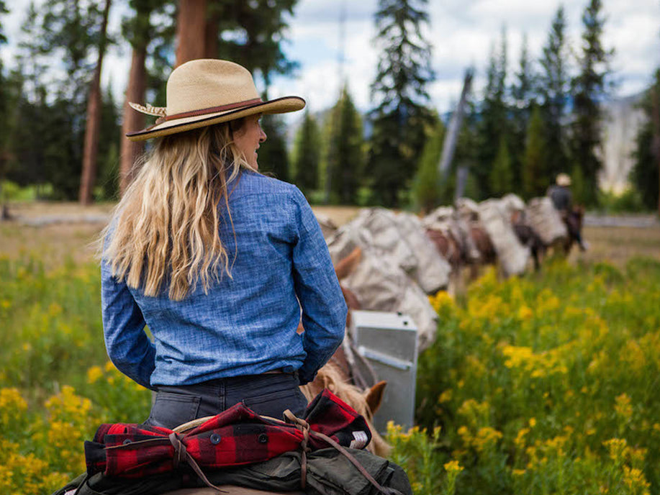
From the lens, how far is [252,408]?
1.92 meters

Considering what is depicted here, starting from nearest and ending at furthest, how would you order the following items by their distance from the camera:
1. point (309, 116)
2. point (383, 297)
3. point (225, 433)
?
point (225, 433) → point (383, 297) → point (309, 116)

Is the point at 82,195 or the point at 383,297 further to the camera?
the point at 82,195

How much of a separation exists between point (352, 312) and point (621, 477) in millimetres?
1832

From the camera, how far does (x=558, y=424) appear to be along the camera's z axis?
4.10 m

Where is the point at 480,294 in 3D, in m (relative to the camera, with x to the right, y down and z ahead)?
(1.84, 0.58, 7.85)

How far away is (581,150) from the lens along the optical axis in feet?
164

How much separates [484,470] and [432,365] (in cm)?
159

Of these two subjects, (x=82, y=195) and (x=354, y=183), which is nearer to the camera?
(x=82, y=195)

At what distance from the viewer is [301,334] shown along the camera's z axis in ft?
7.29

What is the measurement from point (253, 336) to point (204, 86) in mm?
846

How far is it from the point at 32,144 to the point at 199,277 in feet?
179

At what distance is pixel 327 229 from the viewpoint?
533 cm

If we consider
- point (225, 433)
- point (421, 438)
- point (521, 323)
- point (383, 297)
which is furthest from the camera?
point (521, 323)

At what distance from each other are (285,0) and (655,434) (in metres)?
8.94

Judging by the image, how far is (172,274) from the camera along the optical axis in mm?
1889

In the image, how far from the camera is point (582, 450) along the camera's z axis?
391 centimetres

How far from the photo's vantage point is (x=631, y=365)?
16.9ft

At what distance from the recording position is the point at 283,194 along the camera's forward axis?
195cm

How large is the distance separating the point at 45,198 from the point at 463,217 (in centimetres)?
4577

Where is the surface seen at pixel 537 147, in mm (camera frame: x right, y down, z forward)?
(13956, -6717, 43181)

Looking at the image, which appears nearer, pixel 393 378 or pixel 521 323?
pixel 393 378

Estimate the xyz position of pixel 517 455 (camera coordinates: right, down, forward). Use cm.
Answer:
(111, 123, 378)
